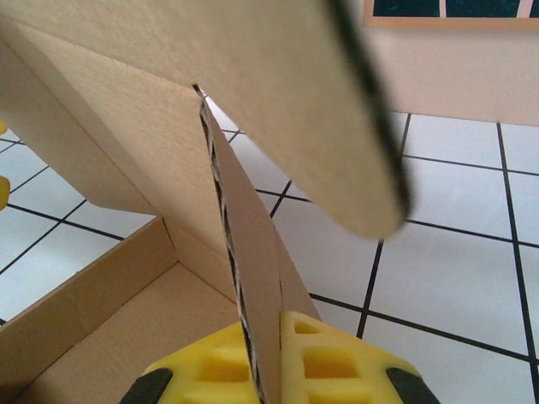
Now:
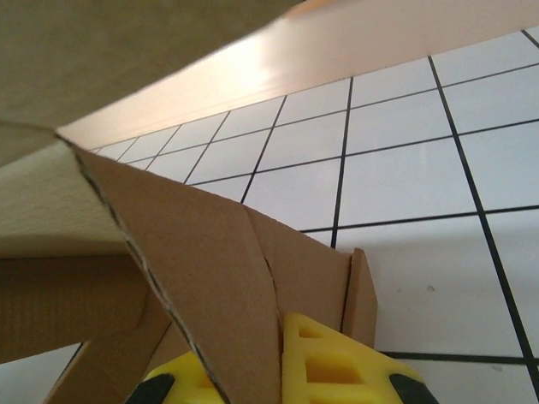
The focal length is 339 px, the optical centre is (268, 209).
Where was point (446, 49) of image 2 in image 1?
[518, 122]
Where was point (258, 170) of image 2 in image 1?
[287, 195]
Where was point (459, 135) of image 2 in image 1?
[518, 242]
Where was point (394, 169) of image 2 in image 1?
[441, 258]
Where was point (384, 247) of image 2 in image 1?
[417, 359]
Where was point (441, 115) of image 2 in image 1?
[503, 207]
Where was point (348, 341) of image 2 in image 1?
on the gripper
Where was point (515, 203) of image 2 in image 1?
out of view
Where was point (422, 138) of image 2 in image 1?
[477, 228]
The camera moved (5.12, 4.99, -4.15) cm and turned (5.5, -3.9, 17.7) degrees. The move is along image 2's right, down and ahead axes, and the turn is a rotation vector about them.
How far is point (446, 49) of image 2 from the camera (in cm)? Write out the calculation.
Match in image 1: (518, 122)
Lens distortion: small
With the camera's turn undone = (518, 122) rotated by (-5.5, 3.9, -17.7) degrees = (512, 76)
Disparity in x = 512 - 446 = 66 px
Pixels from centre = 512 - 268 = 244 px
Depth = (focal length * move right - pixels from centre * move ahead) / disparity = (339 * 5.12 - 244 * (-4.15)) / 66 = (1735.68 - (-1012.6)) / 66 = 2748.28 / 66 = 41.6 cm
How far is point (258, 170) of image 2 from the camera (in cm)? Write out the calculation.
Match in image 1: (287, 195)
Lens distortion: small
With the camera's turn undone = (287, 195) rotated by (-5.5, 3.9, -17.7) degrees = (310, 218)
Disparity in x = 310 - 258 = 52 px
Pixels from centre = 310 - 268 = 42 px
Depth = (focal length * move right - pixels from centre * move ahead) / disparity = (339 * 5.12 - 42 * (-4.15)) / 52 = (1735.68 - (-174.3)) / 52 = 1909.98 / 52 = 36.7 cm
